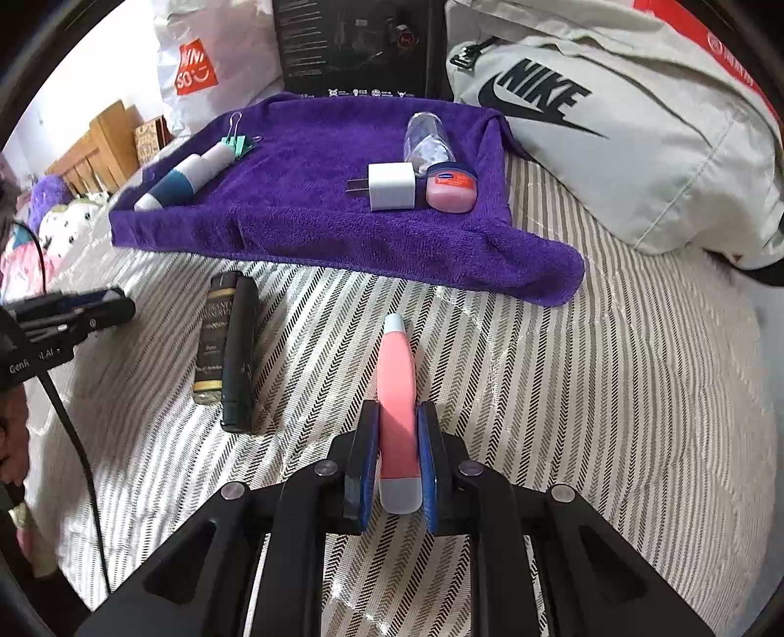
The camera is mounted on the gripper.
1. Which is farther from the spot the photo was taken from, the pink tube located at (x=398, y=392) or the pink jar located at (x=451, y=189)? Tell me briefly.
The pink jar, I'd say.
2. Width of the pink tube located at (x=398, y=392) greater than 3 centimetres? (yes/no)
no
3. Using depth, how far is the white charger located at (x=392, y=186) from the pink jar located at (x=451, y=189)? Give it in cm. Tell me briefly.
Roughly 3.6 centimetres in a straight line.
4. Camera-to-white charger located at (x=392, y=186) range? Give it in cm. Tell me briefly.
Depth: 16.6 centimetres.
